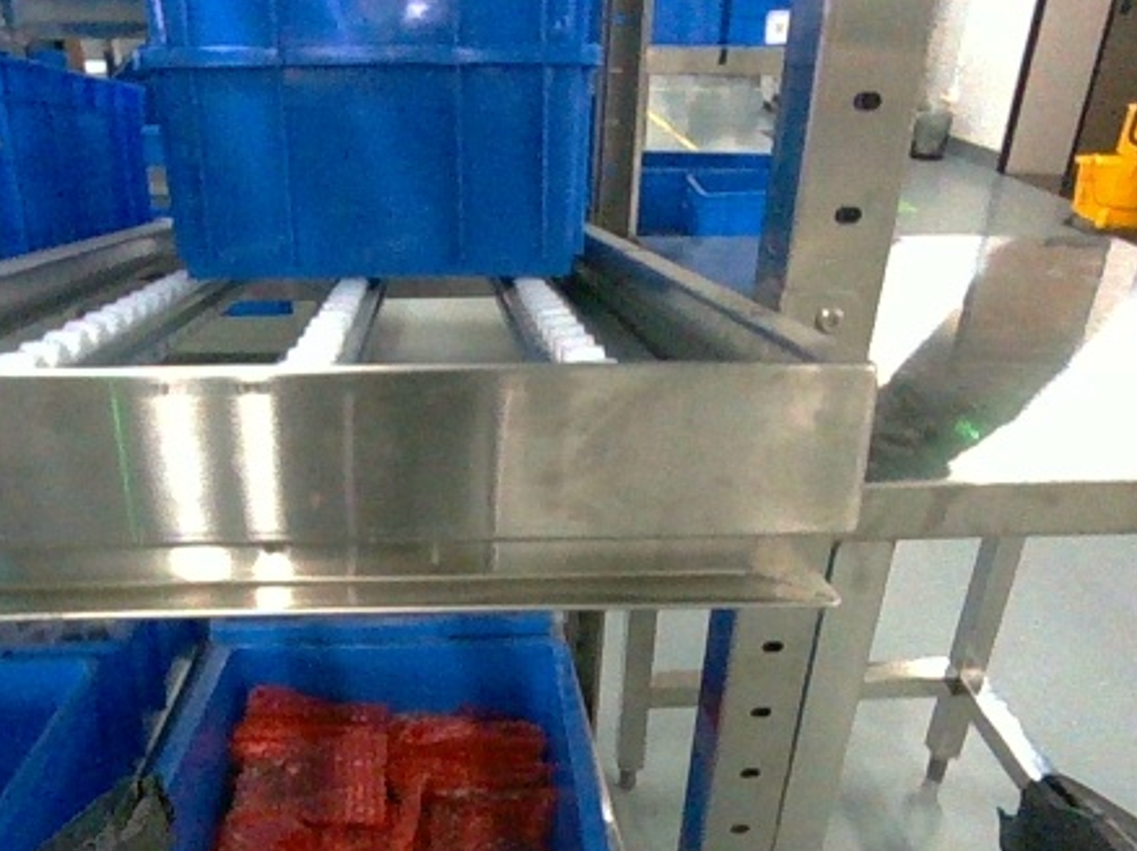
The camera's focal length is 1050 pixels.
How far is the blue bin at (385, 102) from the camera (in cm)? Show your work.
Real span ≈ 32.0 cm
Edges: (157, 102), (587, 102)
Span in the image = 587 - 157 = 430 px
Depth = focal length · real span / span in the image = 1050 · 32.0 / 430 = 78.1 cm
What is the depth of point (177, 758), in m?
0.837
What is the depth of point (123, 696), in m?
1.066
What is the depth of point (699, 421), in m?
0.388
